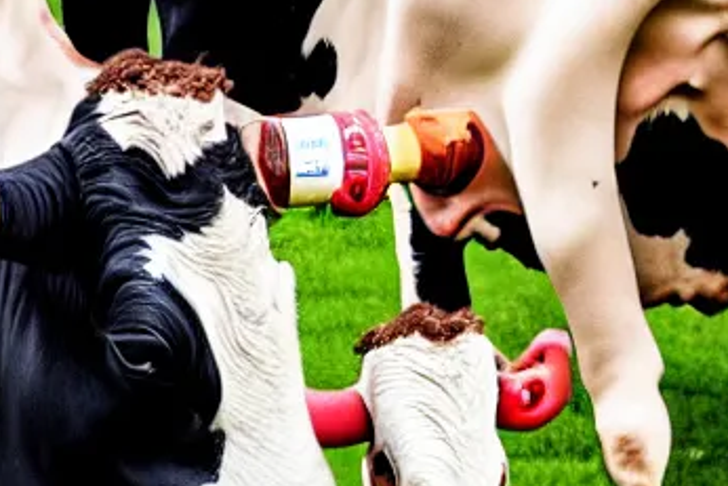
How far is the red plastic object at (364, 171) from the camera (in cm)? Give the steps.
Opposite edges: (363, 112), (358, 217)
Real size ≈ 18.1 cm
Size in pixels = √((363 - 358)² + (217 - 112)²) = 105 px
Focal length ≈ 1740 px
Distance from the camera = focal length × real size / size in pixels = 1740 × 18.1 / 105 = 299.9 cm
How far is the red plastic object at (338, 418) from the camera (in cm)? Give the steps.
Opposite edges: (309, 418), (371, 419)
Real size ≈ 10.8 cm
Size in pixels = √((371 - 309)² + (419 - 418)²) = 62 px
Distance from the camera = focal length × real size / size in pixels = 1740 × 10.8 / 62 = 303.1 cm
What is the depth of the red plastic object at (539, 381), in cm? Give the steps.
Opposite edges: (538, 333), (538, 429)
Real size ≈ 17.2 cm
Size in pixels = 429 - 333 = 96 px
Distance from the camera = focal length × real size / size in pixels = 1740 × 17.2 / 96 = 311.8 cm
